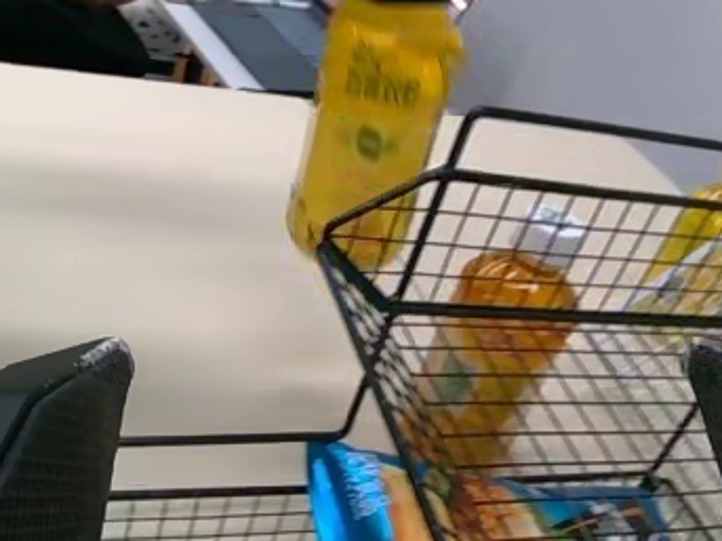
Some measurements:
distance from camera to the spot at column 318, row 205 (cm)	39
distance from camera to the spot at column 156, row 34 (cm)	133
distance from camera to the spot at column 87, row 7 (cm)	114
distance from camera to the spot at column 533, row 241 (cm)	38
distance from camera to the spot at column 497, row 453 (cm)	44
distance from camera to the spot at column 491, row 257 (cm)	39
